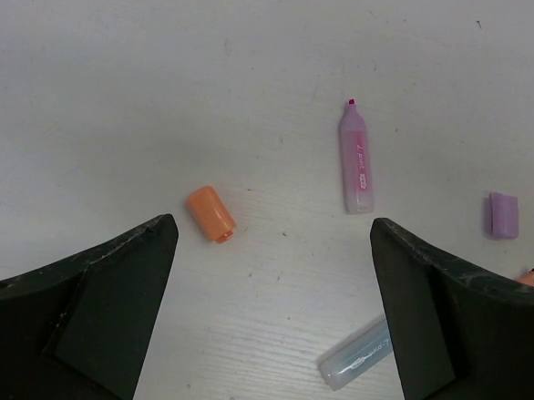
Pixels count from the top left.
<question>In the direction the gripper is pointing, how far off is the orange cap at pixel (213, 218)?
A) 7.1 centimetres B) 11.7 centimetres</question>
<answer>A</answer>
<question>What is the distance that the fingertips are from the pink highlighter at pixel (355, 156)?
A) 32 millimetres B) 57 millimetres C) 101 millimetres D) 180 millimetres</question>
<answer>D</answer>
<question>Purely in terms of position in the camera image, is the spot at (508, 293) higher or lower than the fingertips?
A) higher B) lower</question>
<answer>B</answer>
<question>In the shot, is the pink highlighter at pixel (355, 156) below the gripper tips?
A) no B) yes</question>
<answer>A</answer>
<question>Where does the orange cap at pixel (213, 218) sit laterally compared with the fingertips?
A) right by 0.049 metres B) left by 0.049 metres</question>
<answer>B</answer>
